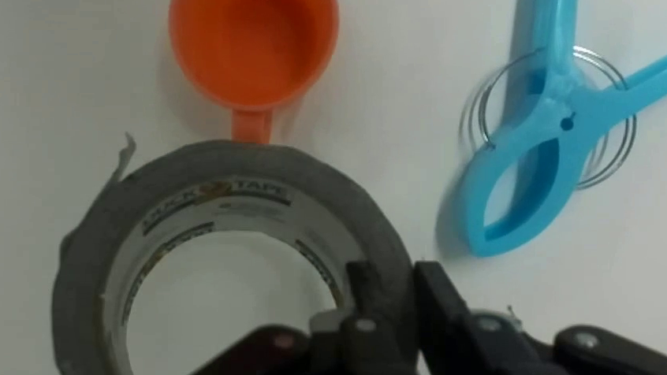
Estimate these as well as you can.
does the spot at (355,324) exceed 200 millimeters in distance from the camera No.
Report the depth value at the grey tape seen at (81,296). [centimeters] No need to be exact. 15 centimeters.
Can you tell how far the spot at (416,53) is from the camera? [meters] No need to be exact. 0.24 meters.
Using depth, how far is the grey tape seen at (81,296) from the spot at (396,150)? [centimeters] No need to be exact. 14 centimeters.
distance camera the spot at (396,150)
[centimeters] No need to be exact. 24 centimeters.
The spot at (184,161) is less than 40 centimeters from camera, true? Yes.
